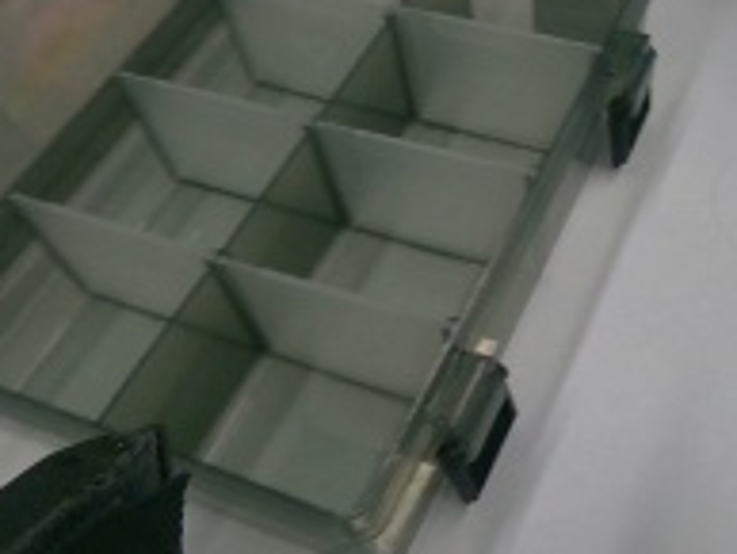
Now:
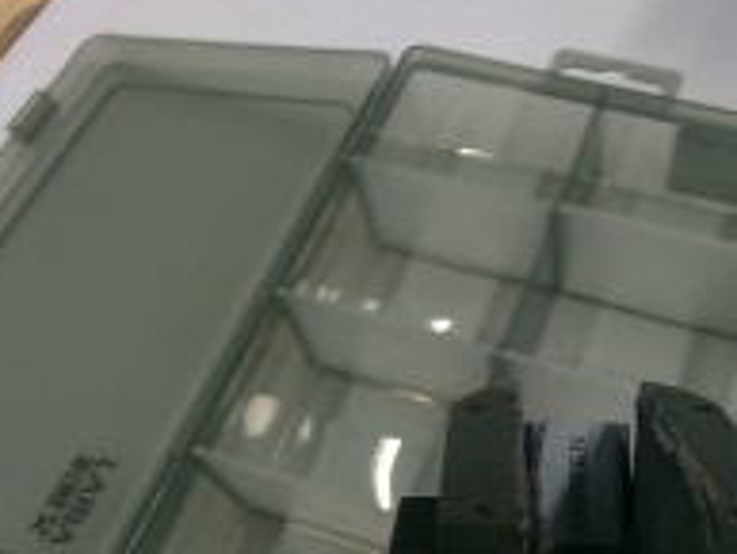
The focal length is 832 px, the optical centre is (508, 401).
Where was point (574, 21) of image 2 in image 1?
out of view
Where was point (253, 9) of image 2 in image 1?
out of view
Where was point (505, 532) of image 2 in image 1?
on the gripper
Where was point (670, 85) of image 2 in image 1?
out of view
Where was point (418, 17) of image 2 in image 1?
out of view
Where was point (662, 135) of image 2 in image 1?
out of view
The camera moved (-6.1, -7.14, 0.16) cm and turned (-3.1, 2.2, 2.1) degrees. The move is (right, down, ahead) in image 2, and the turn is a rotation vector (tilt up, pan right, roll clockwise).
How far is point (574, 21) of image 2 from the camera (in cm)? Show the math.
Match in image 1: out of view, so can't triangulate
Estimated depth ~ 32.3 cm
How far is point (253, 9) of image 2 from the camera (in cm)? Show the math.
Match in image 1: out of view, so can't triangulate
Estimated depth ~ 33.3 cm
